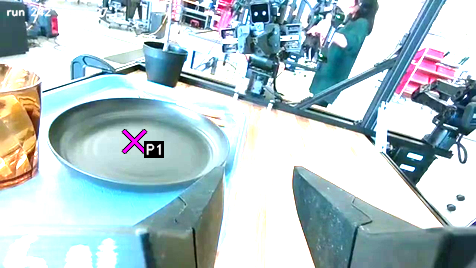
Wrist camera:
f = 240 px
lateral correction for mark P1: left
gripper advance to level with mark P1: 26.8 centimetres
